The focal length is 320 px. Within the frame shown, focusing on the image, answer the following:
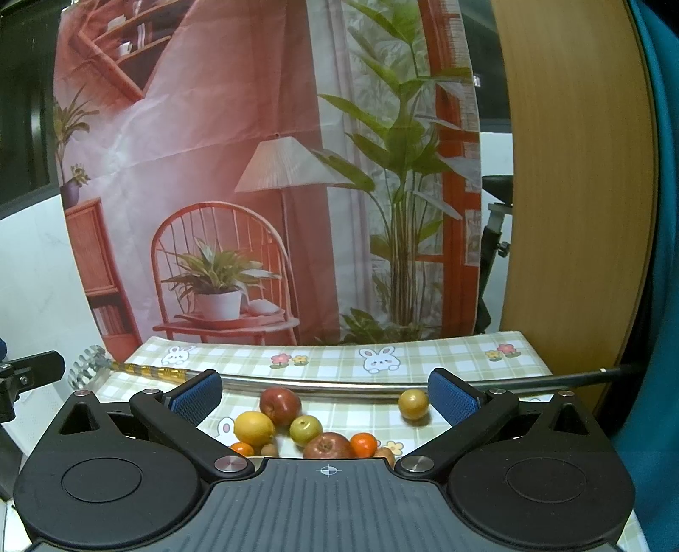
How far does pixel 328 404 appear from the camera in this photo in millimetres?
510

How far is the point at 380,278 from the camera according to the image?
2.641 ft

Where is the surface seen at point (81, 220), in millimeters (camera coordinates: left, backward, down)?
(761, -746, -239)

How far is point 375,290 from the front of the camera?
0.821 meters

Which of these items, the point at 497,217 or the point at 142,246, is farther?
the point at 497,217

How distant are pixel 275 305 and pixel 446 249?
0.473 m

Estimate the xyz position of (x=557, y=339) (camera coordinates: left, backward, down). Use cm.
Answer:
(-45.4, -50.2, 8.2)

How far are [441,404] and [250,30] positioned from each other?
2.769 feet

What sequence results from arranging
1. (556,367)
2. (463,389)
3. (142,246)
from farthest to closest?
(142,246)
(556,367)
(463,389)

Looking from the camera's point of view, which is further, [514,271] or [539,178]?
[514,271]

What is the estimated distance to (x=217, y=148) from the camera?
0.680 m

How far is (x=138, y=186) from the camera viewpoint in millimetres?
718

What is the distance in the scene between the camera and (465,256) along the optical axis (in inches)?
30.08

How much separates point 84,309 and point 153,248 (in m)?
0.739

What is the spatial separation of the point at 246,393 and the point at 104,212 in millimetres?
690

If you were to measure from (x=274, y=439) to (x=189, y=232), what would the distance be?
1.900 feet

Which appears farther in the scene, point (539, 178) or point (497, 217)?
point (497, 217)

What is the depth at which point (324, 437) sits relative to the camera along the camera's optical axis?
0.377 metres

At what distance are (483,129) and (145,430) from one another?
56.50 inches

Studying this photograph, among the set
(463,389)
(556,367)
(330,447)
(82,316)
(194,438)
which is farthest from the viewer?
(82,316)

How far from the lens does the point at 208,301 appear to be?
33.66 inches

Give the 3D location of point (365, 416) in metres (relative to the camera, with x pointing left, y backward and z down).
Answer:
(-0.060, -0.475, 0.188)

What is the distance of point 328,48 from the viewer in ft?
1.870
